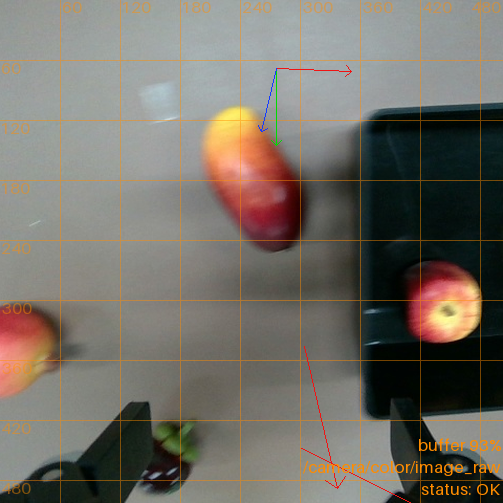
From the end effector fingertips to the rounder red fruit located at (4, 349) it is 29.7 cm.
